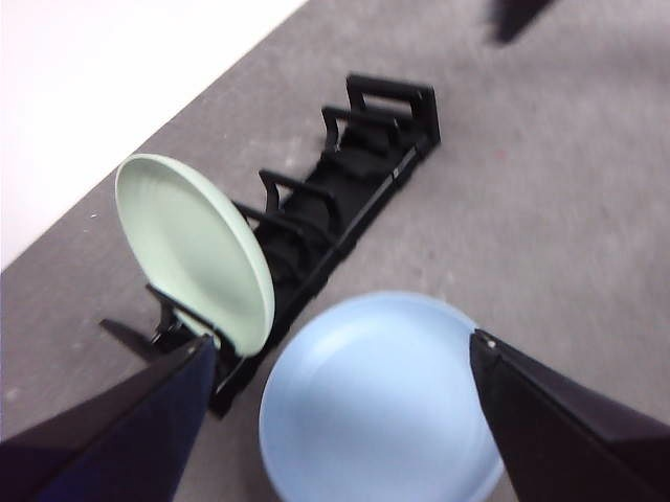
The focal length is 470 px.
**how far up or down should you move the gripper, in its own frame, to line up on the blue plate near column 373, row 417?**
7.4in down

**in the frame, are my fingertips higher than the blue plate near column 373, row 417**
yes

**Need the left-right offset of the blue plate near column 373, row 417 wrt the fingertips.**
1.0in to the right

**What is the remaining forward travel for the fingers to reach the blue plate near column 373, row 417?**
7.8in

